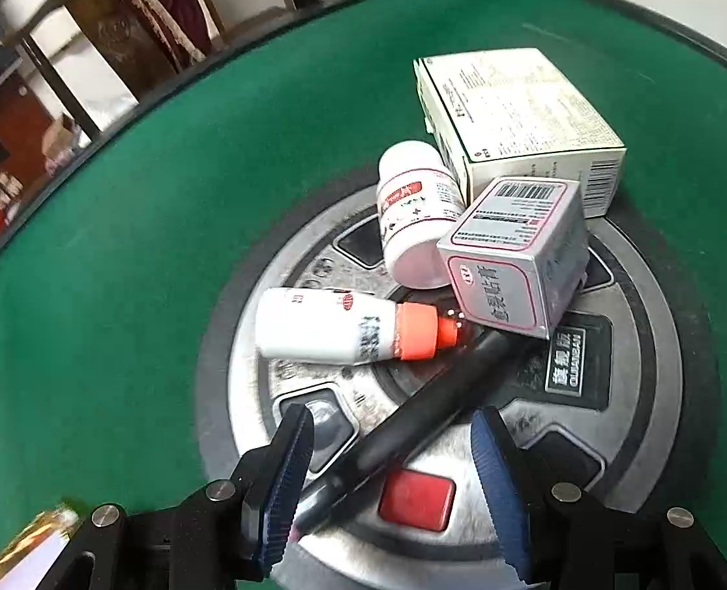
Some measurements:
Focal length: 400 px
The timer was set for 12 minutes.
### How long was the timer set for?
12 minutes

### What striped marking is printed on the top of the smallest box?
Barcode

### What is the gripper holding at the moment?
Nothing, it looks empty.

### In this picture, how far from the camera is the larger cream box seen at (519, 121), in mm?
About 142 mm.

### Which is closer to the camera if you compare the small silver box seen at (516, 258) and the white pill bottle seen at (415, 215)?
The small silver box.

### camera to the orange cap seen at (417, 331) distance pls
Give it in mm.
About 132 mm.

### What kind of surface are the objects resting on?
They are on a green surface with a large round grey and black design.

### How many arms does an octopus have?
Eight arms

